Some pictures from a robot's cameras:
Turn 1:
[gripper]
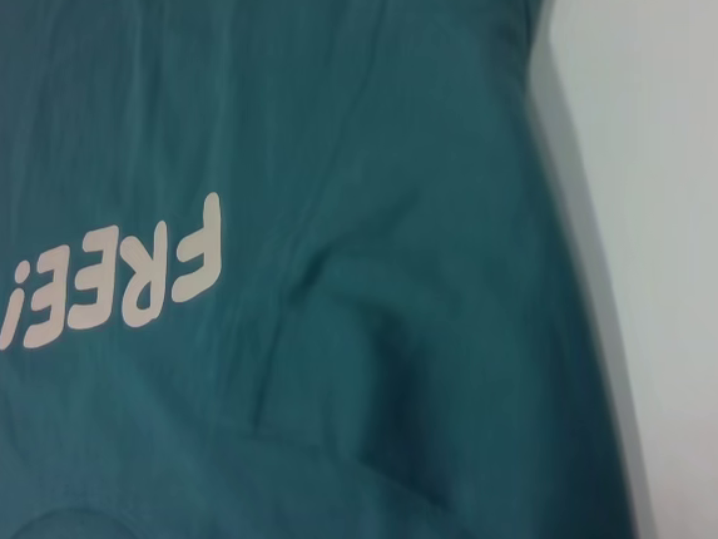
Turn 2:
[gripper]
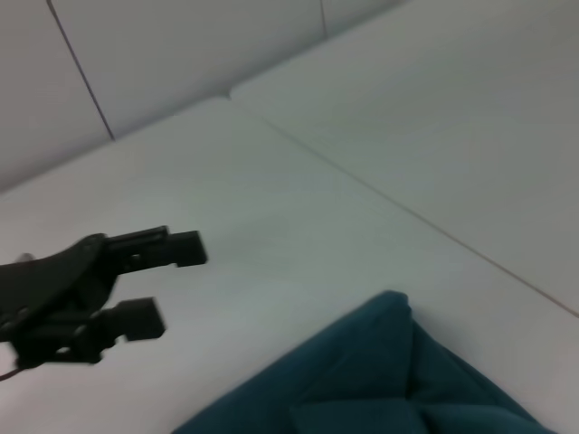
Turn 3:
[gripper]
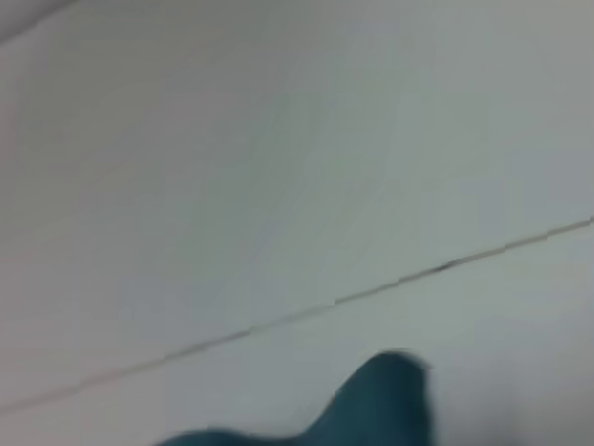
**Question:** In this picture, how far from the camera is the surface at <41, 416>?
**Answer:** Around 447 millimetres

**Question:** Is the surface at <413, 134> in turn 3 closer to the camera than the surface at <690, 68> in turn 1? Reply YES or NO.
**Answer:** NO

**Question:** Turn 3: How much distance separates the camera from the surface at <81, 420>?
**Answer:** Around 423 millimetres

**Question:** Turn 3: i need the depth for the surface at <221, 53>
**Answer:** Around 644 millimetres

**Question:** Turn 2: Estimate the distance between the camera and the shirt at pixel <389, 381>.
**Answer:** Around 411 millimetres

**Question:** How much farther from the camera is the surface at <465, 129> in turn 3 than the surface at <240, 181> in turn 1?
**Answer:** 61 millimetres

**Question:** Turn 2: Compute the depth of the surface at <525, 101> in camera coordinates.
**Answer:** Around 671 millimetres

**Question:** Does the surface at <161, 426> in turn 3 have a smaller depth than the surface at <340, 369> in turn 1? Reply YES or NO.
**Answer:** NO

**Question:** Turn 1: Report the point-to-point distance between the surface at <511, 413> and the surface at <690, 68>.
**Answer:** Around 117 millimetres

